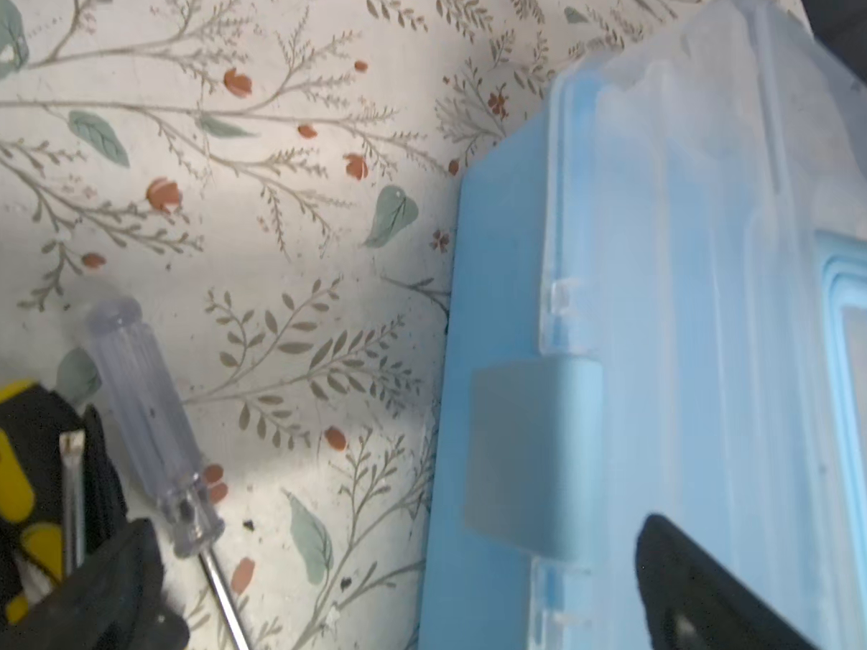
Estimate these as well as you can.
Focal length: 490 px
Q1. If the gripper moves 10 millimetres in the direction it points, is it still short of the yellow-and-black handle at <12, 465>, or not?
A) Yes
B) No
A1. A

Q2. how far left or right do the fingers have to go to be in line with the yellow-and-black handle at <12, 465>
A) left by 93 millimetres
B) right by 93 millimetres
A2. A

